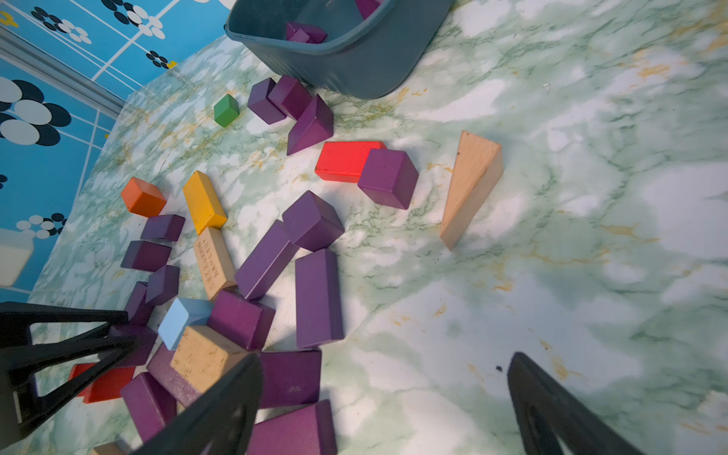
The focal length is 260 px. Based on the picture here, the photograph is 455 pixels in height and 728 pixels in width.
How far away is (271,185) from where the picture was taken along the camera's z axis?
261 mm

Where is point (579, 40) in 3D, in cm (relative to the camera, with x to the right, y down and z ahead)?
(13.9, -11.9, 17.6)

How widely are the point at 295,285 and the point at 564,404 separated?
0.534 ft

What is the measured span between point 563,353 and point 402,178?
12.3 centimetres

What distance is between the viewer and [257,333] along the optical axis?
0.628 ft

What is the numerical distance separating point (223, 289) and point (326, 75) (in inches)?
7.79

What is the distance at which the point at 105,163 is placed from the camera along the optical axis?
496 mm

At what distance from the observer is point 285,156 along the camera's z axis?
0.877 ft

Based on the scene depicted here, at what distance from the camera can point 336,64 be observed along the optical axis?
0.649 ft

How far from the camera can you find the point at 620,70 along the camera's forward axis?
158 millimetres

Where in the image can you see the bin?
[366, 71]

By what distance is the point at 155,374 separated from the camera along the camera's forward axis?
0.689ft

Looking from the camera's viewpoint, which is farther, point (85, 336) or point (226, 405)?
point (85, 336)

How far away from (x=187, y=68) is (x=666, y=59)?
658 mm

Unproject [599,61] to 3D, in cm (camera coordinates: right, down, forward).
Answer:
(14.4, -9.8, 16.5)

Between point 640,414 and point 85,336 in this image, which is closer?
point 640,414

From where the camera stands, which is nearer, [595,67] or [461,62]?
[595,67]

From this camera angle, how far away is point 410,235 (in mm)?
178
